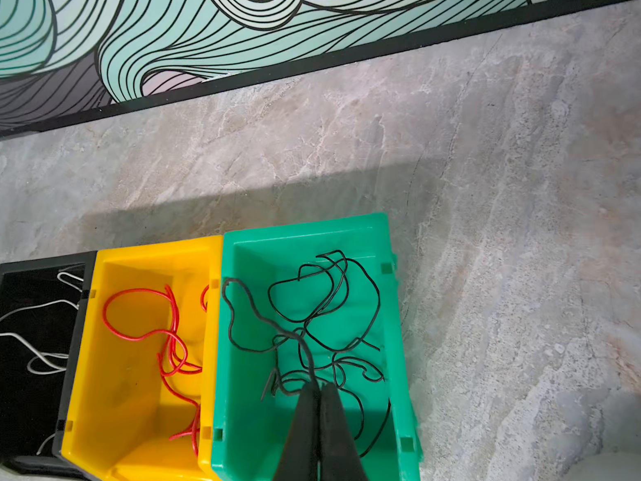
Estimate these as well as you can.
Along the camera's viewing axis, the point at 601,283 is 20.9 cm out.
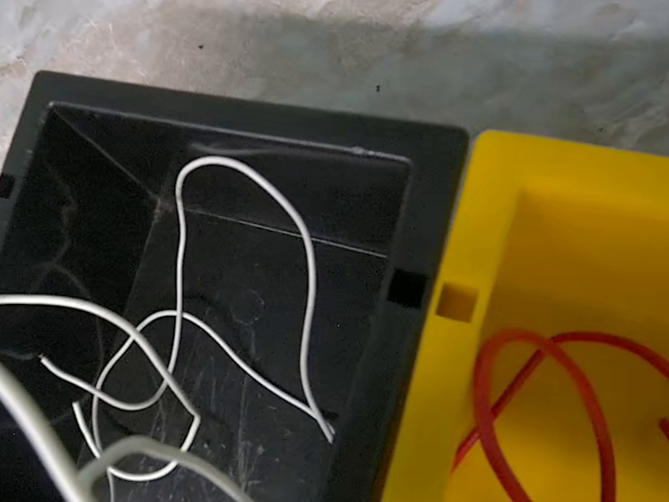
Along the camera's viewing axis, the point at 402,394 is 11.4 cm out.
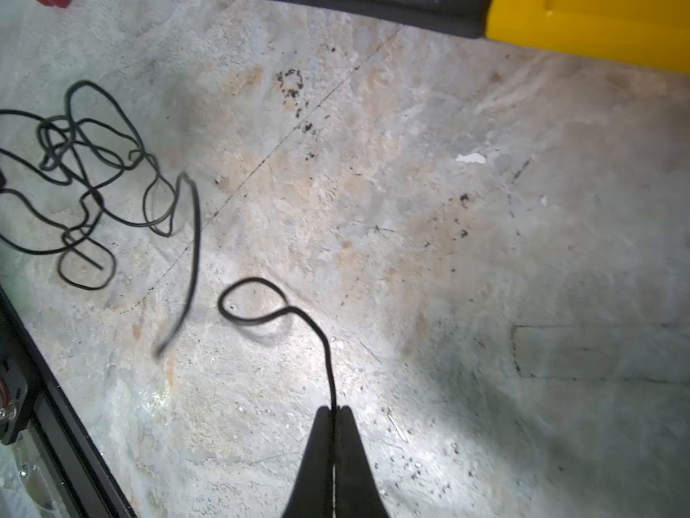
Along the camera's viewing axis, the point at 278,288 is 16.1 cm out.
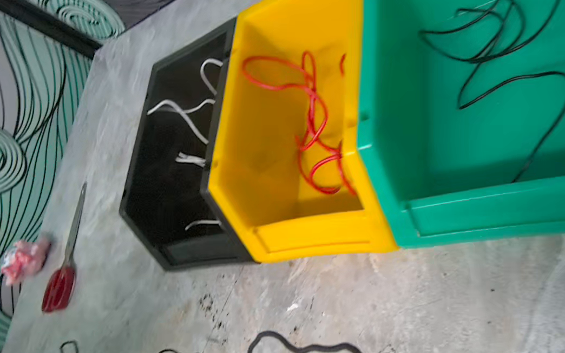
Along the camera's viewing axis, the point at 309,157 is 32.2 cm out.
